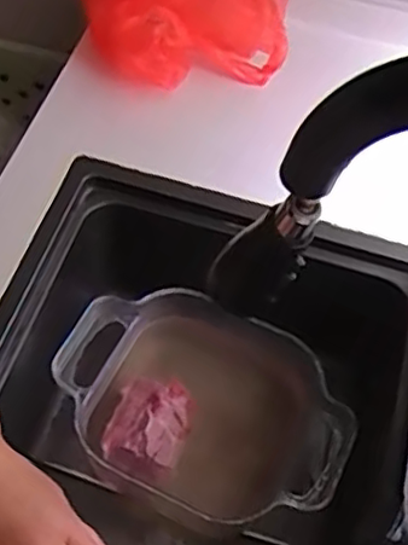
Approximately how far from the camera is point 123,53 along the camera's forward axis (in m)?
0.818

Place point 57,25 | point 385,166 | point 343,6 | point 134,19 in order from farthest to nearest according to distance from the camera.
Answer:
1. point 57,25
2. point 343,6
3. point 134,19
4. point 385,166

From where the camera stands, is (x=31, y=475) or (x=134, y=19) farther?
(x=134, y=19)

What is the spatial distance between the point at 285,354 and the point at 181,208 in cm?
19.6

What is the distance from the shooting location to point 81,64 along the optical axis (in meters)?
0.872

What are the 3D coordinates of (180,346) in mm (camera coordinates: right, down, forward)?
(-29, 90, 876)

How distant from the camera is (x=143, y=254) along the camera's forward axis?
0.816 metres

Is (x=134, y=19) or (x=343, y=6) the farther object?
(x=343, y=6)

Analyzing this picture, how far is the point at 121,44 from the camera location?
0.824 meters

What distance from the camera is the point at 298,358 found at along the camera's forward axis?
2.584ft

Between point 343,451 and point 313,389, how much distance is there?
3.08 inches

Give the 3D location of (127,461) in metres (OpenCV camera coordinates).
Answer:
(-0.081, 0.199, 0.752)

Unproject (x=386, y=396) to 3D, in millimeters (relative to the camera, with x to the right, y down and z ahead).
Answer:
(186, 128, 748)

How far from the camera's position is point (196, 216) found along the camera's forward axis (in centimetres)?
79.2

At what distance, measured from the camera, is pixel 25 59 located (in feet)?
3.729

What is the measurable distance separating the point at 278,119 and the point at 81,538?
54.4cm

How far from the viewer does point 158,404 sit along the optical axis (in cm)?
78.3

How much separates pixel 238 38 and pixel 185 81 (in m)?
0.083

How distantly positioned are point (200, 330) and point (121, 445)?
17.3cm

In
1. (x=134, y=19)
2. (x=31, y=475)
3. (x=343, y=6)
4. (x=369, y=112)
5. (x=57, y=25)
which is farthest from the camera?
(x=57, y=25)

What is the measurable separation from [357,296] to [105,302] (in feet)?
0.875

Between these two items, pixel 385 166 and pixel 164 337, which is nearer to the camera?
pixel 385 166

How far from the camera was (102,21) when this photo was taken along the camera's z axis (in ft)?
2.790
